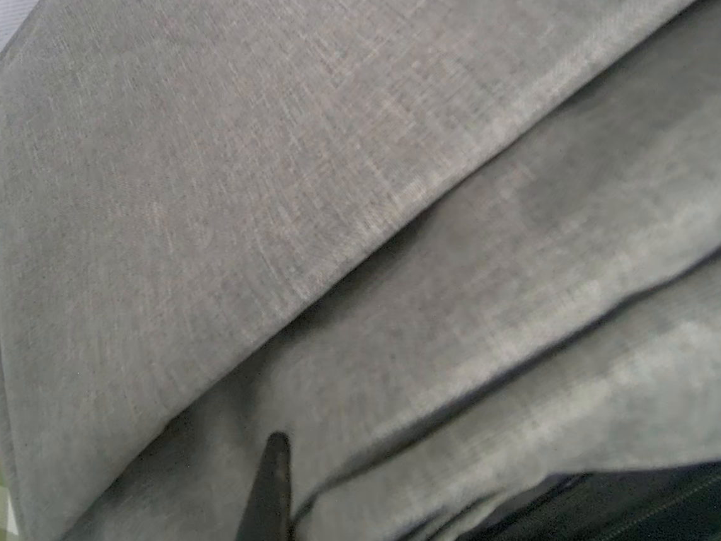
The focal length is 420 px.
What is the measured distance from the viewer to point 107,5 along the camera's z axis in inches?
6.31

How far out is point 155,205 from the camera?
4.62 inches

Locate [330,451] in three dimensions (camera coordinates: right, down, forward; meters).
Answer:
(-0.007, 0.034, 0.090)

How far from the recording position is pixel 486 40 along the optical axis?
0.08 metres

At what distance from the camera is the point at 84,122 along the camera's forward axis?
149mm

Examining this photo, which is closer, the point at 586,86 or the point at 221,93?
the point at 586,86

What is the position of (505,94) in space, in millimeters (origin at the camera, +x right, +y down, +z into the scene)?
(26, -30, 79)

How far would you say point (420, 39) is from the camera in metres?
0.09

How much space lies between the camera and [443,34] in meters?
0.09

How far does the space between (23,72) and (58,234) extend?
0.11 m

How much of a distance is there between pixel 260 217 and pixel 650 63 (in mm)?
78

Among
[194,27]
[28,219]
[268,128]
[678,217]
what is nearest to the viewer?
[678,217]

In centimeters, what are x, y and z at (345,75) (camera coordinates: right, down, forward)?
(-0.4, -4.2, 9.4)

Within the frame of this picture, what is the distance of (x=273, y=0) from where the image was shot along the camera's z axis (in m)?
0.11

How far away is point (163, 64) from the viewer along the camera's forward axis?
0.13 meters

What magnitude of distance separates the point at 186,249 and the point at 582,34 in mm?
96

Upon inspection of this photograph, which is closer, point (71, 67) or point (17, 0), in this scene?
point (71, 67)

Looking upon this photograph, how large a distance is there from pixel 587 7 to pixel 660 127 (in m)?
0.02

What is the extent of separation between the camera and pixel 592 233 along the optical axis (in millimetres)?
73

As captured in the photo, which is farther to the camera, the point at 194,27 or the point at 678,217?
the point at 194,27

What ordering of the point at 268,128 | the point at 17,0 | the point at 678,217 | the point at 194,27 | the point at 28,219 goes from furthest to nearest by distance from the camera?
1. the point at 17,0
2. the point at 28,219
3. the point at 194,27
4. the point at 268,128
5. the point at 678,217

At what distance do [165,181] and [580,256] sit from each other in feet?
0.34

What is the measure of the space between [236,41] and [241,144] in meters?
0.03
